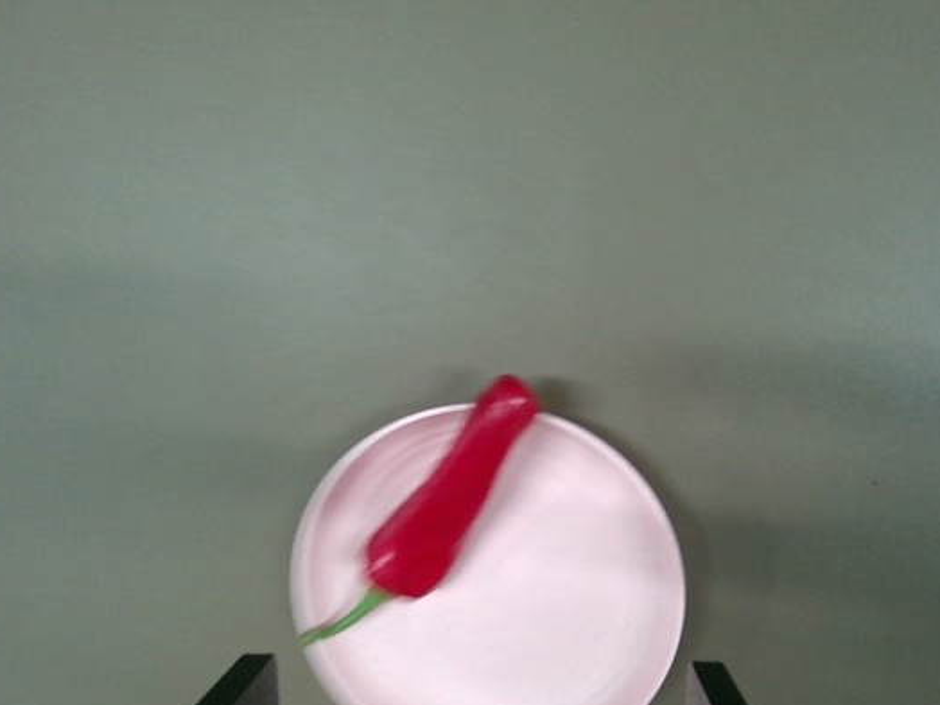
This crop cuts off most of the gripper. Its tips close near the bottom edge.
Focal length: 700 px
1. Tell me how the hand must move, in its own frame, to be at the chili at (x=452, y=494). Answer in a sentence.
In gripper coordinates, the offset from the fingertips to the chili at (x=452, y=494) is 2.5 cm left, 2.2 cm up and 16.1 cm forward.
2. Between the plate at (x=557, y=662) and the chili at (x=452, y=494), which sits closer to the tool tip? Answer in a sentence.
Of the plate at (x=557, y=662) and the chili at (x=452, y=494), the one closer to the gripper's fingertips is the chili.
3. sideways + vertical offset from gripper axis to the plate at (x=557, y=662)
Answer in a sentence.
To center the plate at (x=557, y=662) on the tool axis, the gripper moves 2.6 cm right and 7.5 cm down.
